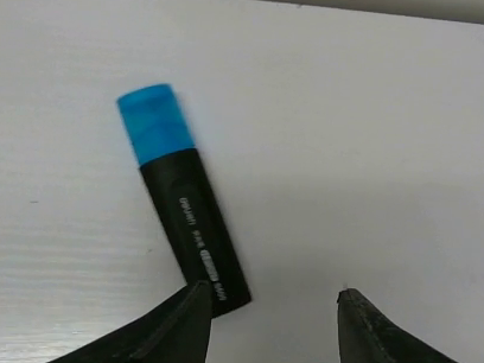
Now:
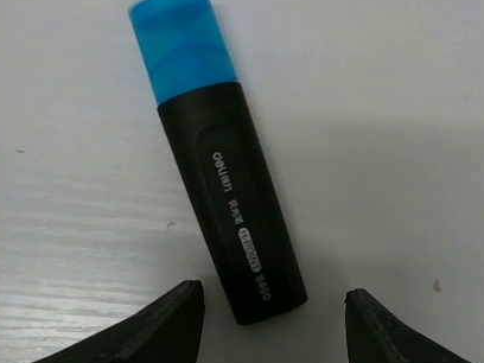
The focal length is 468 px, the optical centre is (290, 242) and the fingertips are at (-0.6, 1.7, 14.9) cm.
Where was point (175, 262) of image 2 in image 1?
[153, 278]
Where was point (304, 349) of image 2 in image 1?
[252, 336]
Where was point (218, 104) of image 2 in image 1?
[183, 164]
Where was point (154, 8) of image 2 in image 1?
[135, 99]
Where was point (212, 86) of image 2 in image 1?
[178, 151]
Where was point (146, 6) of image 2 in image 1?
[129, 97]
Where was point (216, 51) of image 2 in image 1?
[179, 127]
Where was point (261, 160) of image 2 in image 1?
[214, 203]
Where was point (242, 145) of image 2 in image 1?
[200, 192]
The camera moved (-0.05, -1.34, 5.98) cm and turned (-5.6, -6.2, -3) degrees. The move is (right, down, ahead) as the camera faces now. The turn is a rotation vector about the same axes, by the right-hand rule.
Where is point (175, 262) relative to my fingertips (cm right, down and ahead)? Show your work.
Same point in image 1: (153, 278)
Lens distortion: small
With the camera's turn undone = (153, 278) rotated by (5.6, 6.2, 3) degrees = (206, 226)
Parallax in y = 226 - 262 = -36 px
Pixels from centre = 226 - 242 = -16 px
Depth = (focal length · move down - pixels from centre · move ahead) / parallax = (468 · (-1.34) - (-16) · 5.98) / (-36) = (-627.12 - (-95.68)) / (-36) = -531.44 / (-36) = 14.8 cm
Right of the camera = (x - centre x) · depth / focal length = (175 - 290) · 14.8 / 468 = -3.6 cm
Down from the camera = (y - centre y) · depth / focal length = (262 - 242) · 14.8 / 468 = 0.6 cm
From the fingertips = (right, down, depth) - fingertips = (-3.6, 0.6, 14.8) - (-0.6, 1.7, 14.9) = (-3.0, -1.1, -0.1) cm
If I closed now, would that point be between the fingertips? maybe
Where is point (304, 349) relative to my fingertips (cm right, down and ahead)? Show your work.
Same point in image 1: (252, 336)
Lens distortion: small
With the camera's turn undone = (252, 336) rotated by (5.6, 6.2, 3) degrees = (299, 288)
Parallax in y = 288 - 349 = -61 px
Pixels from centre = 288 - 242 = 46 px
Depth = (focal length · move down - pixels from centre · move ahead) / parallax = (468 · (-1.34) - 46 · 5.98) / (-61) = (-627.12 - 275.08) / (-61) = -902.2 / (-61) = 14.8 cm
Right of the camera = (x - centre x) · depth / focal length = (304 - 290) · 14.8 / 468 = 0.4 cm
Down from the camera = (y - centre y) · depth / focal length = (349 - 242) · 14.8 / 468 = 3.4 cm
From the fingertips = (right, down, depth) - fingertips = (0.4, 3.4, 14.8) - (-0.6, 1.7, 14.9) = (1.0, 1.7, -0.1) cm
If I closed now, would that point be between the fingertips? yes
